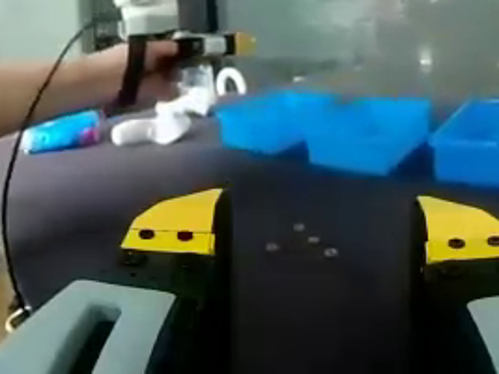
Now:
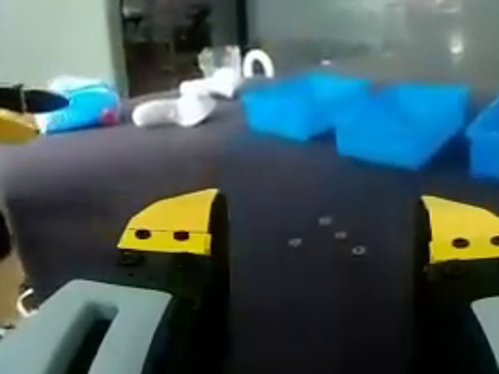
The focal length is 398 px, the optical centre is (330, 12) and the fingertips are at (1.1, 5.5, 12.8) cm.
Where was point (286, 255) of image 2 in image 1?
[264, 260]
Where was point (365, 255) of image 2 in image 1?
[338, 257]
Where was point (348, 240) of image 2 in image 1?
[320, 243]
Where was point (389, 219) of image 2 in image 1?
[359, 225]
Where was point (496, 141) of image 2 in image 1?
[459, 147]
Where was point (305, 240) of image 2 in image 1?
[281, 245]
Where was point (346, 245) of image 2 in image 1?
[319, 249]
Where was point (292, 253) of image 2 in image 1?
[268, 258]
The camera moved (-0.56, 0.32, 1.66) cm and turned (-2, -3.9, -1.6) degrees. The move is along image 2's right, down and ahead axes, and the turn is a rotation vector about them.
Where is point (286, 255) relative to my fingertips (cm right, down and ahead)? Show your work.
In image 1: (264, 260)
Lens distortion: too large to triangulate
Estimated depth: about 25.2 cm
Right of the camera: about -3.2 cm
Down from the camera: about 17.8 cm
From the fingertips = (right, down, depth) - fingertips = (-3.2, 17.8, 25.2) - (1.1, 5.5, 12.8) = (-4.3, 12.3, 12.4) cm
Between the fingers? no
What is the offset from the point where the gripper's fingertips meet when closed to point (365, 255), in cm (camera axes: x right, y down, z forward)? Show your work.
In image 1: (338, 257)
Lens distortion: too large to triangulate
Estimated depth: about 25.0 cm
Right of the camera: about 2.5 cm
Down from the camera: about 17.6 cm
From the fingertips = (right, down, depth) - fingertips = (2.5, 17.6, 25.0) - (1.1, 5.5, 12.8) = (1.4, 12.1, 12.2) cm
Between the fingers? no
